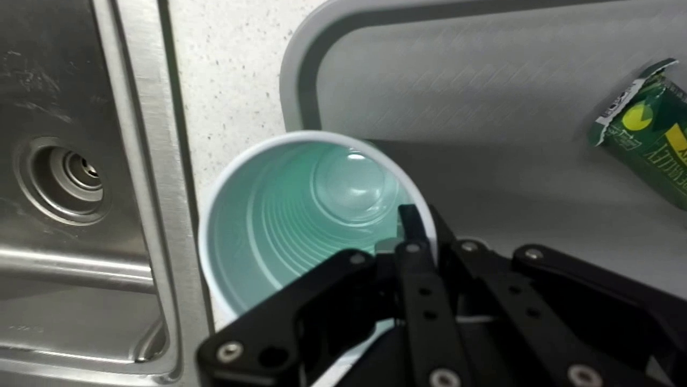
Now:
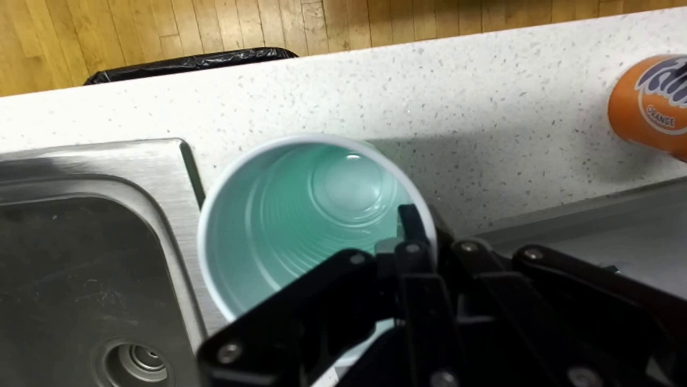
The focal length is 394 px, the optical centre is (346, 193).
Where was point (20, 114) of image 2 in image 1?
out of view
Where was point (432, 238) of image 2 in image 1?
on the gripper
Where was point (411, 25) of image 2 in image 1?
out of view
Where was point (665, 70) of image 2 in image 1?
out of view
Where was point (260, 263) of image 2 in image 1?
moved
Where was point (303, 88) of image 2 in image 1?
out of view
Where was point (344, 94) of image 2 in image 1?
out of view
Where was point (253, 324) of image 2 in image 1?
on the gripper
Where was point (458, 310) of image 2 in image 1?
on the gripper
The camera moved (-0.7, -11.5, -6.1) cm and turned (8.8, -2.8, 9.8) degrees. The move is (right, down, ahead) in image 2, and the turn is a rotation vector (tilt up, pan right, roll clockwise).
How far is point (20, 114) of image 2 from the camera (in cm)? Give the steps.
Match in image 1: out of view, so can't triangulate
Estimated depth: about 28.3 cm
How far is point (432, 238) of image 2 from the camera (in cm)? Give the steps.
Match in image 1: it moves with the camera, so can't triangulate
Estimated depth: about 13.6 cm
